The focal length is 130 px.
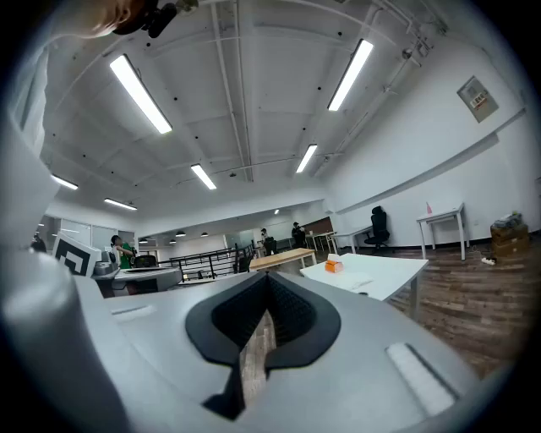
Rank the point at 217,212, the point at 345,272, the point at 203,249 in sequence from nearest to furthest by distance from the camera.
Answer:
the point at 345,272
the point at 217,212
the point at 203,249

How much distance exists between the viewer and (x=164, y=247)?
161.04 inches

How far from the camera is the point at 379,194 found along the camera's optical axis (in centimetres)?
230.1

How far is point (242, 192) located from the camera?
396.5 cm

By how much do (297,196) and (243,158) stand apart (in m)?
2.052

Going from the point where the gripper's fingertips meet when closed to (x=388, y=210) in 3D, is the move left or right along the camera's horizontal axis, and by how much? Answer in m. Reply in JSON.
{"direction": "right", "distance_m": 2.502}

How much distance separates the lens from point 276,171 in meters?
3.982

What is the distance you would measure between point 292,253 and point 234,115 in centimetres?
261.5

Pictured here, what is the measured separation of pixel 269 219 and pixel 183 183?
3207 millimetres

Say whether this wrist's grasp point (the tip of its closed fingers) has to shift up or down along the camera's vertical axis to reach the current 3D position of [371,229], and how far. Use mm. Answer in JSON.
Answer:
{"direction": "down", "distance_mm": 415}

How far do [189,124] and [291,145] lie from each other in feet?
7.287

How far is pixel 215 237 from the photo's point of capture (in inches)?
178.13

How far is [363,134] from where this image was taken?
7.298ft

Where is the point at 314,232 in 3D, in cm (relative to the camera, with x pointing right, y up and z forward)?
(165.8, -84.1, 483.8)

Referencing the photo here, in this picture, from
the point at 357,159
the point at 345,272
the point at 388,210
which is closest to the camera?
the point at 345,272

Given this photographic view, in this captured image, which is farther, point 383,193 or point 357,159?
point 357,159

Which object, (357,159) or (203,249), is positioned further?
(203,249)

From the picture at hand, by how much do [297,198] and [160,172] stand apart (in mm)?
4102

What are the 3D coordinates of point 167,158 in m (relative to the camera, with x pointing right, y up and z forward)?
(-2.411, 1.210, 2.369)

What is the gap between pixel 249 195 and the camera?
3.973m

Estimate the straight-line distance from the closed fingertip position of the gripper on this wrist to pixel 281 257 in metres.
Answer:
2.096

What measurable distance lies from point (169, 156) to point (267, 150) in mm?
2329

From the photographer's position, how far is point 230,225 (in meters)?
4.558

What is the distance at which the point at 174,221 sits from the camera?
344.1cm

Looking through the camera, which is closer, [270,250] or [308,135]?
[308,135]

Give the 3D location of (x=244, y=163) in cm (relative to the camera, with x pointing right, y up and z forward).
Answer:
(-72.4, 126.4, 328.7)

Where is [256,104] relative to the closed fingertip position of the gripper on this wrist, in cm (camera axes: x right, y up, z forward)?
(-23.6, 175.7, 159.3)
